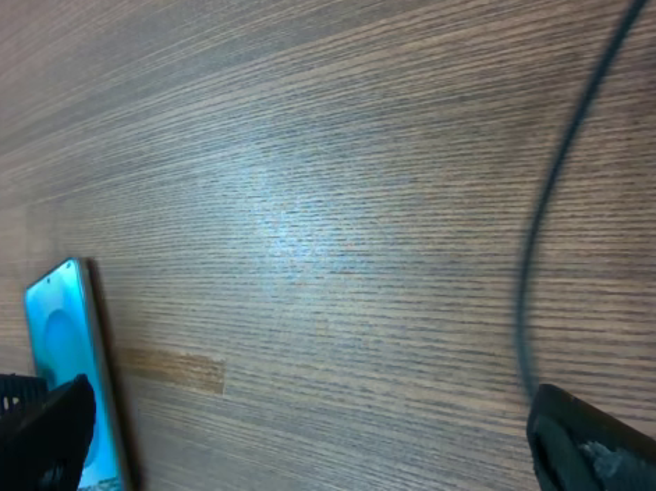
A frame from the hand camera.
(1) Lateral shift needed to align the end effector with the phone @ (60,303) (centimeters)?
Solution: 15.3 centimeters to the left or so.
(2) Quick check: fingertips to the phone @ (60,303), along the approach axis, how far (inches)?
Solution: About 6.2 inches.
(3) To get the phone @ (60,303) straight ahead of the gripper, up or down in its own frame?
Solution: You'd move down.
